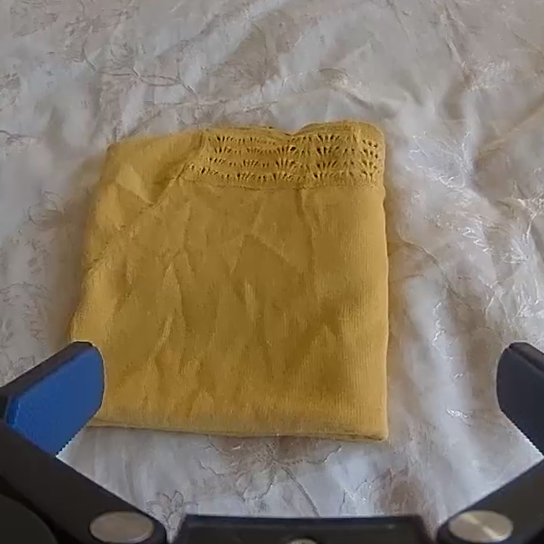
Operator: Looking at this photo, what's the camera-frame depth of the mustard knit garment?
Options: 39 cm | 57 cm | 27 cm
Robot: 39 cm
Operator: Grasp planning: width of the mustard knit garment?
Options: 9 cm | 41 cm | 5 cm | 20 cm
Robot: 20 cm
